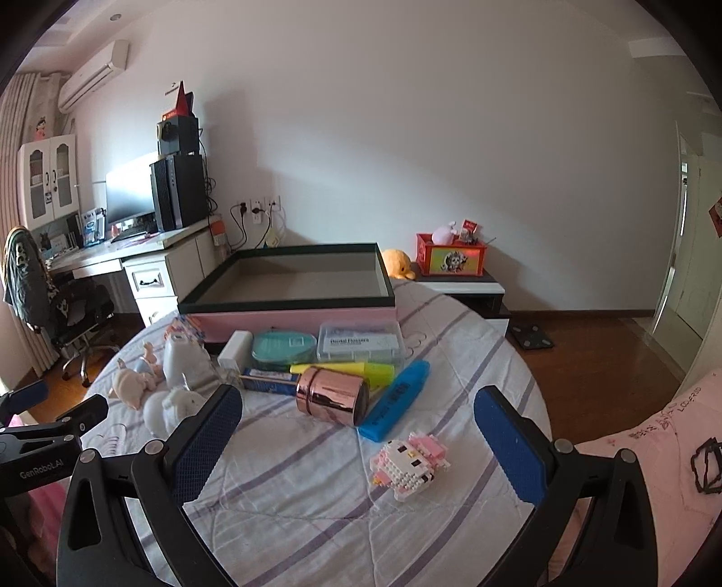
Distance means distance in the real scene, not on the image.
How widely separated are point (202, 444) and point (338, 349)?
0.680 feet

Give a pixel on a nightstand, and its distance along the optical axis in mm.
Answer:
[465, 282], 1247 mm

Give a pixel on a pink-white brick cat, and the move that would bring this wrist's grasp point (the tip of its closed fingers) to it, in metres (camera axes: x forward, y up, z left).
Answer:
[406,463], offset (0.035, -0.067, -0.033)

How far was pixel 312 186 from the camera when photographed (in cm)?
133.7

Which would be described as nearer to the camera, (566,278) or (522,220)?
(522,220)

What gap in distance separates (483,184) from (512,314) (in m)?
0.860

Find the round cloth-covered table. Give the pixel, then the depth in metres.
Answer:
[289, 488], 0.170 metres

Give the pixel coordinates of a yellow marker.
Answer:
(361, 371)

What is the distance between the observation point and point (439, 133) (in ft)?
3.905

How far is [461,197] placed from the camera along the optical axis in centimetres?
133.8

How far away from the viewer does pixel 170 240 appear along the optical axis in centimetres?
97.1

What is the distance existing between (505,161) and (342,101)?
3.069 feet

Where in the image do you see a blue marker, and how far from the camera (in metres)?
(395, 407), 0.228 metres

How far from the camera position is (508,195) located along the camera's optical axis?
51.65 inches

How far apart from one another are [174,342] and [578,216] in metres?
2.070

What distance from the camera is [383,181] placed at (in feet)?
4.329

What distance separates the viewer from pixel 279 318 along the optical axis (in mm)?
316

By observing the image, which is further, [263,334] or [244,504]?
[263,334]

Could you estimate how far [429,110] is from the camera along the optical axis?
1134 millimetres

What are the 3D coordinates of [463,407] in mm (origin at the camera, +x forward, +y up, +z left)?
(234, -91, -100)

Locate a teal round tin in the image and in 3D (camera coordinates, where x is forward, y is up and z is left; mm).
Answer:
(282, 348), at (285, -41, 77)

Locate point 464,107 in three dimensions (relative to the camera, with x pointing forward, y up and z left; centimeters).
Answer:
(110.8, 107.2, -57.9)

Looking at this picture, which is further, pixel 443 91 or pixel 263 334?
pixel 443 91
